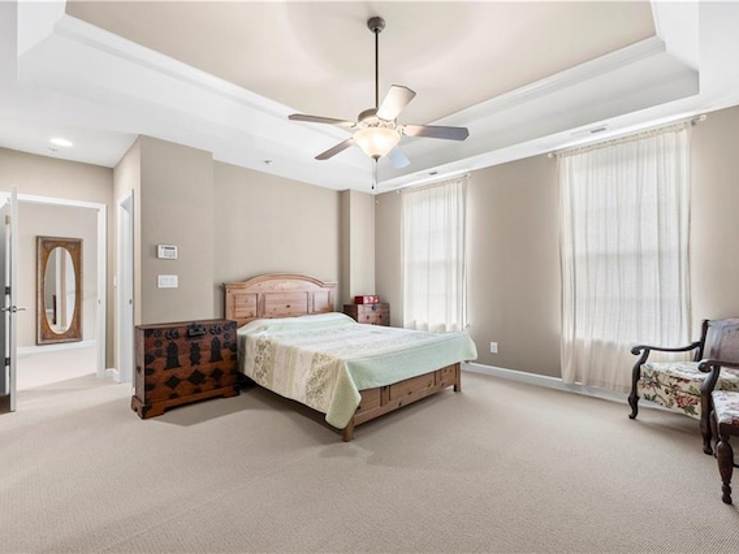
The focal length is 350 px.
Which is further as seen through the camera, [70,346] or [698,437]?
[70,346]

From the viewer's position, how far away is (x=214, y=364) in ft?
11.9

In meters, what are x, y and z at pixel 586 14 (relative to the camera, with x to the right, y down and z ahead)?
(1.56, -1.88, 2.54)

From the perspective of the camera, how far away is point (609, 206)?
146 inches

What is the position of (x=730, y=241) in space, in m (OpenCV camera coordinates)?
(3.14, -0.31, 3.07)

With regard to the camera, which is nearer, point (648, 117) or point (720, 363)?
point (720, 363)

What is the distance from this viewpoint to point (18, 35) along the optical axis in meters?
2.33

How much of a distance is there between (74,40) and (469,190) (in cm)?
432

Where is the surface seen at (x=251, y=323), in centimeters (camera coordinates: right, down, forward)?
(-150, 59, 453)

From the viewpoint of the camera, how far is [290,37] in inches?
109

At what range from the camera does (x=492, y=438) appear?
2786 millimetres

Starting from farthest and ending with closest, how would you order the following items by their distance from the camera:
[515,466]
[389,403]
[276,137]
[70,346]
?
1. [70,346]
2. [276,137]
3. [389,403]
4. [515,466]

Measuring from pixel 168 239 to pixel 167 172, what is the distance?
2.42 ft

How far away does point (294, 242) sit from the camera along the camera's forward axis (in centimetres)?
537

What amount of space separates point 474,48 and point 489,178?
203 centimetres

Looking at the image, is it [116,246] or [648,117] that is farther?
[116,246]

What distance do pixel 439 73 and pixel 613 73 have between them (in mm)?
1503

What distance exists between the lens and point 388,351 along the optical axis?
3152mm

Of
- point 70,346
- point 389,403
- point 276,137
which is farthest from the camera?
point 70,346

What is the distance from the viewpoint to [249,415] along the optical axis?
129 inches

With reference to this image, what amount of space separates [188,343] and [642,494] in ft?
12.1

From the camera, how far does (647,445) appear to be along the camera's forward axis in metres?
2.65

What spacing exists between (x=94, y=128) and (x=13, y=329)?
2.07 metres
